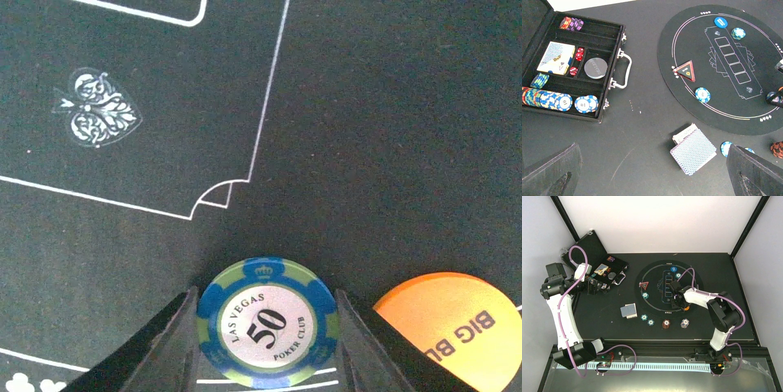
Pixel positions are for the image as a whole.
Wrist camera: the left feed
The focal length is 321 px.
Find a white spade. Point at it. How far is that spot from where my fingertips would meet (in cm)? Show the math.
Where the fingertips would meet: pixel (266, 307), depth ~ 9.6 cm
White spade: pixel (96, 116), depth ~ 8.4 cm
Forward = object depth - fingertip depth = 8.4 - 9.6 = -1.2 cm
Right of the fingertips ~ -4.6 cm
Down from the fingertips ~ -5.5 cm
Straight-line distance = sqrt(forward**2 + right**2 + down**2) = sqrt((-1.2)**2 + (-4.6)**2 + (-5.5)**2) = 7.3 cm
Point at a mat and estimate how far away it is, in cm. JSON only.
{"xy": [367, 122], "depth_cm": 8.4}
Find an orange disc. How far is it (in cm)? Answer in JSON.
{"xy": [445, 322], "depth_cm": 9.3}
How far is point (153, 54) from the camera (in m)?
0.08
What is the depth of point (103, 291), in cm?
9.6
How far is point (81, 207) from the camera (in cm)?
9.0
